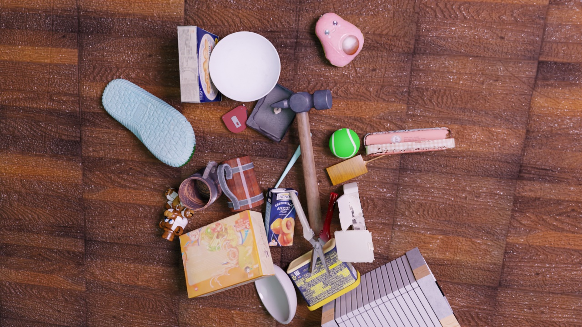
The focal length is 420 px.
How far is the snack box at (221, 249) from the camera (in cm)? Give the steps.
Edge pixels: (183, 266), (267, 240)
Real span across the line of sight: about 19.8 cm
Apparent span = sqrt((267 - 183)^2 + (266 - 240)^2) = 88 px
Distance = focal length * real span / apparent span = 420 * 19.8 / 88 = 94.5 cm
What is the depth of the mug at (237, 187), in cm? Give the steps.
Edge pixels: (231, 159), (247, 209)
Real span across the line of sight: about 11.6 cm
Apparent span = sqrt((247 - 231)^2 + (209 - 159)^2) = 52 px
Distance = focal length * real span / apparent span = 420 * 11.6 / 52 = 93.7 cm
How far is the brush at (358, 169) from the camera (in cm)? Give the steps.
Edge pixels: (329, 177), (386, 155)
Real span across the line of sight: about 13.5 cm
Apparent span = sqrt((386 - 329)^2 + (177 - 155)^2) = 61 px
Distance = focal length * real span / apparent span = 420 * 13.5 / 61 = 93.0 cm
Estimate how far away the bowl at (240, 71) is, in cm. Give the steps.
Edge pixels: (209, 66), (280, 66)
Real span across the line of sight: about 15.2 cm
Apparent span = 280 - 209 = 71 px
Distance = focal length * real span / apparent span = 420 * 15.2 / 71 = 89.9 cm
